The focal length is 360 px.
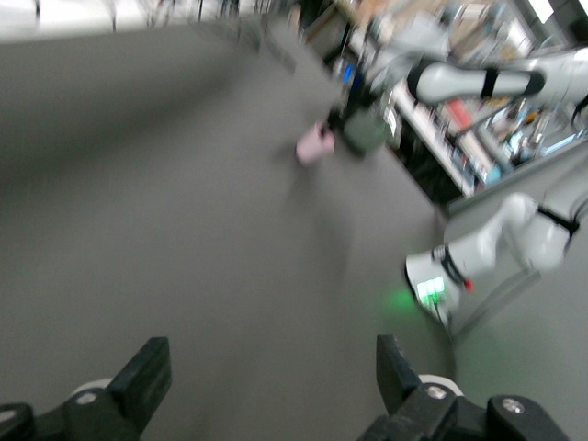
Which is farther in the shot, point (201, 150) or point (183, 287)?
point (201, 150)

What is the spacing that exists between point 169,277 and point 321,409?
335mm

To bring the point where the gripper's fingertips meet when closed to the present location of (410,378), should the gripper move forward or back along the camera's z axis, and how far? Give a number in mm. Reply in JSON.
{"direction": "back", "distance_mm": 49}

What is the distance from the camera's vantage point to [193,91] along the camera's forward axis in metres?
0.75

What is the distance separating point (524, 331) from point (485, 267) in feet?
0.63

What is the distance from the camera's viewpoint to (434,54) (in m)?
0.78

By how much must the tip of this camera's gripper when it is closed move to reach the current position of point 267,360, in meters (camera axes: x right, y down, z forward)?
(-0.036, 0.154, 0.399)

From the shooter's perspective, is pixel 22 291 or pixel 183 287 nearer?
pixel 22 291

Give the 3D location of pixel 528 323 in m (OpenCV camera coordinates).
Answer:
(0.634, 0.272, 0.965)

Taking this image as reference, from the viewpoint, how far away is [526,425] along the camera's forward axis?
8.9cm

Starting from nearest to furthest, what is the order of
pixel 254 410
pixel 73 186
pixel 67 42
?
pixel 73 186 → pixel 254 410 → pixel 67 42

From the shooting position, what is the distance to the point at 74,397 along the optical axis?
105 millimetres

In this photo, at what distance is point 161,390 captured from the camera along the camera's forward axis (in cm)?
14.0

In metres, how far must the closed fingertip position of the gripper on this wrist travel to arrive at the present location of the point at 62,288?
0.35

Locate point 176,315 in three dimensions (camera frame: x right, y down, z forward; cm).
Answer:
(-16.5, 12.6, 48.9)

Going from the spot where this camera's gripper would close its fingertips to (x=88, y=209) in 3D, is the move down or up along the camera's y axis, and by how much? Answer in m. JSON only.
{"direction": "up", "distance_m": 0.083}

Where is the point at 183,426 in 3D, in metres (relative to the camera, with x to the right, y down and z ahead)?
(-0.137, 0.244, 0.426)

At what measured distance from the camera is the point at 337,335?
717 mm

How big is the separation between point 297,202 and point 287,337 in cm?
33.4

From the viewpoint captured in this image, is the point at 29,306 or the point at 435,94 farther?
the point at 435,94

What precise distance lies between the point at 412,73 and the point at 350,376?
64.8 cm

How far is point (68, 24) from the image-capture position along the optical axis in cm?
59.3

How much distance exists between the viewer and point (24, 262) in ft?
1.27

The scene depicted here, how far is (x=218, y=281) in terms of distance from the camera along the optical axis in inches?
22.31

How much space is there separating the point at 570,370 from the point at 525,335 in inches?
5.63

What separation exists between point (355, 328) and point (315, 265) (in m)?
0.16

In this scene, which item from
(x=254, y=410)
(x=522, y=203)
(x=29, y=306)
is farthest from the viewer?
(x=522, y=203)
